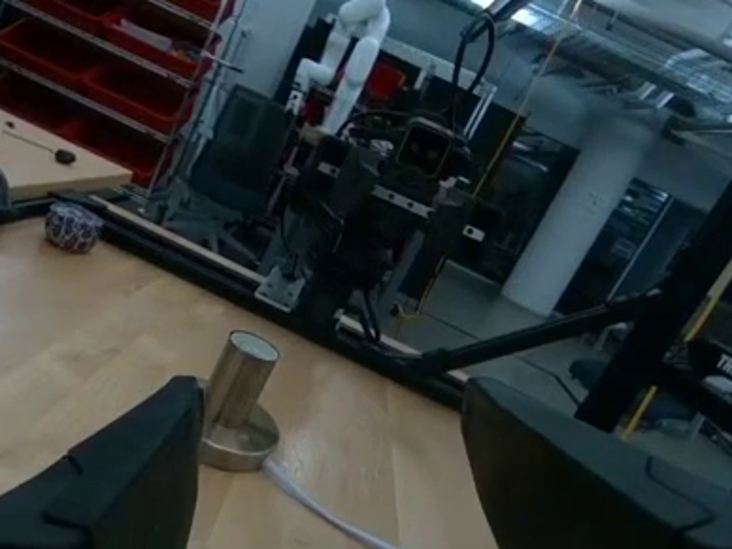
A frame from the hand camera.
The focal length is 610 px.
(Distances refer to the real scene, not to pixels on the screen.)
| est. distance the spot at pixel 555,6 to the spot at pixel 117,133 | 11.8 ft |
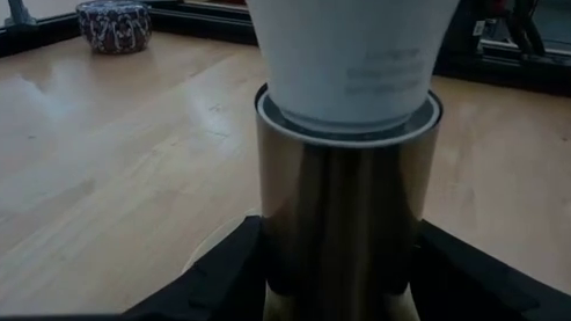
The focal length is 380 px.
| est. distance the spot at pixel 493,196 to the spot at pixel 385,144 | 0.5 ft |
